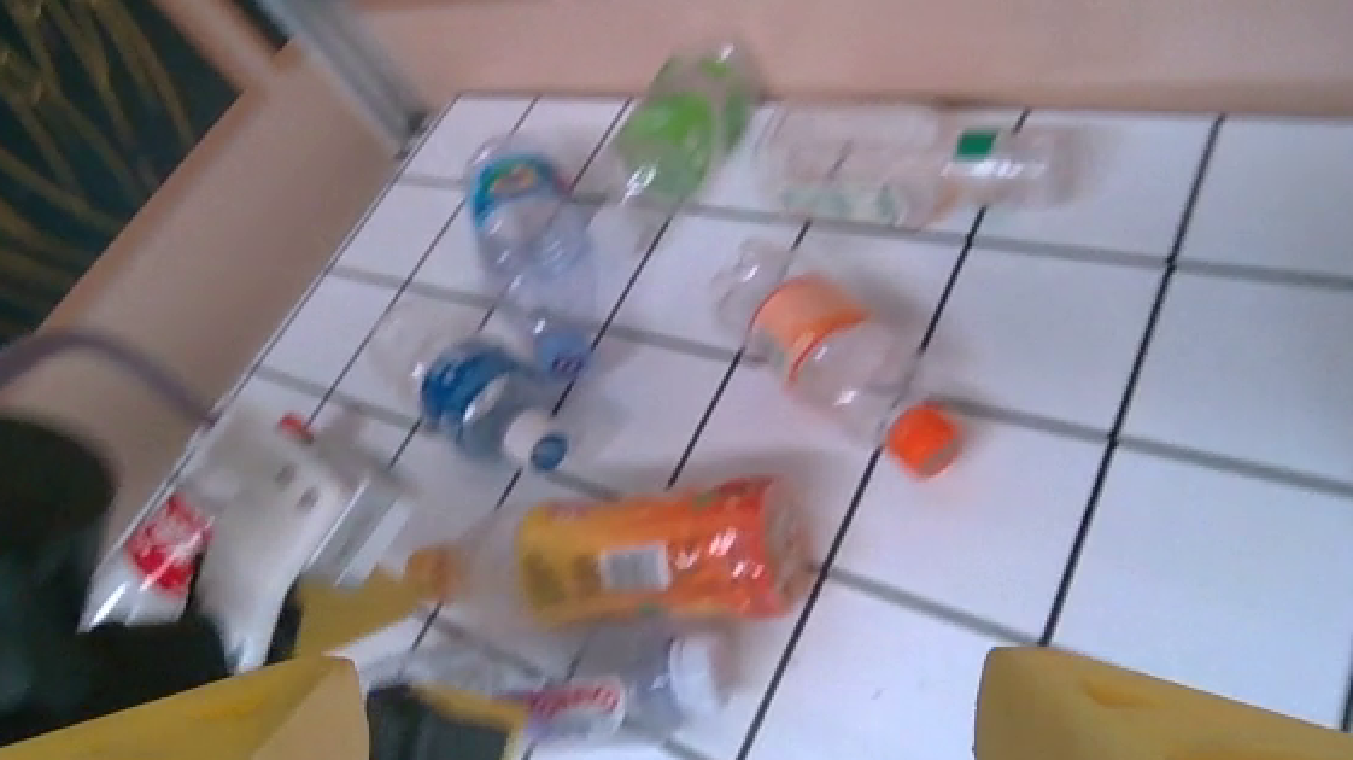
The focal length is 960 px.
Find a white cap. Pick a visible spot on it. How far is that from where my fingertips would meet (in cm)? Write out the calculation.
Where the fingertips would meet: pixel (669, 704), depth ≈ 9.3 cm
White cap: pixel (700, 655), depth ≈ 40.8 cm
Forward = object depth - fingertip depth = 40.8 - 9.3 = 31.5 cm
Right of the fingertips ≈ 2.0 cm
Down from the fingertips ≈ 9.5 cm
Distance = √(forward² + right² + down²) = √(31.5² + 2.0² + 9.5²) = 33.0 cm
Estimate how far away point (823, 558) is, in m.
0.447
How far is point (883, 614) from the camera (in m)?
0.419
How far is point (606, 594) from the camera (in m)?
0.430
